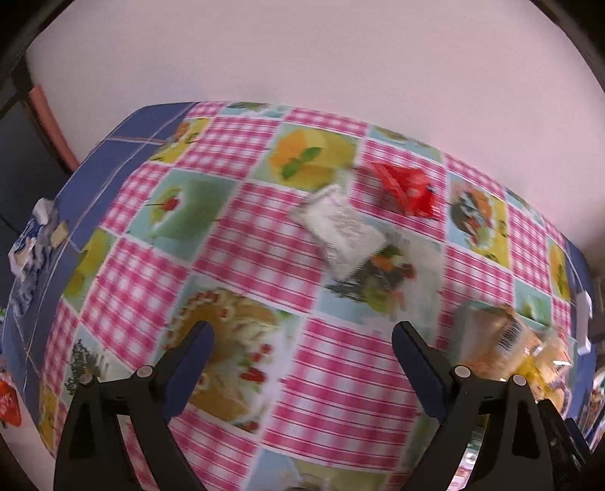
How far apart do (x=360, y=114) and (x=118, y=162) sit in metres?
0.427

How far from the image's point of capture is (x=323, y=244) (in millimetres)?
212

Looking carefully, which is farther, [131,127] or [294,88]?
[131,127]

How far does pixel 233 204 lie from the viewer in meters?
0.249

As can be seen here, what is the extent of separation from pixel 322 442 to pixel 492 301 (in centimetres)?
23.6

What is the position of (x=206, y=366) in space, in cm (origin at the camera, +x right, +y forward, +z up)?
(-8.3, 17.4, -9.4)

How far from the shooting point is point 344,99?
0.287 meters

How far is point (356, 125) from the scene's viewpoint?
0.298 m

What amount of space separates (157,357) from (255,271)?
130 mm

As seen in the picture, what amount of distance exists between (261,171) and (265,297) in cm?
15.8

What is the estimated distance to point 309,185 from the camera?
0.851ft

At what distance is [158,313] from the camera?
0.192 meters

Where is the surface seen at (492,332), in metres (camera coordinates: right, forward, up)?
(0.191, 0.164, -0.074)

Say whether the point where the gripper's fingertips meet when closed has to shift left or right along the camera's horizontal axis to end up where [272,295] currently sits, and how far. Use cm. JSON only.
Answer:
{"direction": "left", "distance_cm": 2.6}

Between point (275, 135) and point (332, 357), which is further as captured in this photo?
point (275, 135)

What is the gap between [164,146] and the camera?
1.005 feet

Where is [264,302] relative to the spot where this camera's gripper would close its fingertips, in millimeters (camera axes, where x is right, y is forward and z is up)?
(-32, 71, -4)

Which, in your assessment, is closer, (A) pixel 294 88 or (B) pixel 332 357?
(B) pixel 332 357

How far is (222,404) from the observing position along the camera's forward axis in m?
0.160

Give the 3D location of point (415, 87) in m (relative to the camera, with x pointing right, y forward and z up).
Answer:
(0.158, 0.228, 0.239)

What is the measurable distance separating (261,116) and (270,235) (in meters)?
0.215

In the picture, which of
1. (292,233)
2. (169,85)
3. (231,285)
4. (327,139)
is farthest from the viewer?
(169,85)

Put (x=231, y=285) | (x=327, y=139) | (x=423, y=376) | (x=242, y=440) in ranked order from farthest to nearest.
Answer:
1. (x=327, y=139)
2. (x=231, y=285)
3. (x=242, y=440)
4. (x=423, y=376)

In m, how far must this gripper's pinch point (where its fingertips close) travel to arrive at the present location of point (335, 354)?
0.075

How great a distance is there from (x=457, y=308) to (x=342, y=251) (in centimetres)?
13.8

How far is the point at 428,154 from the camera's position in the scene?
277 millimetres

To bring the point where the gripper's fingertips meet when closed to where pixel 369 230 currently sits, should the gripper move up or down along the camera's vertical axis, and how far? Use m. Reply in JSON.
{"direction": "up", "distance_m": 0.062}
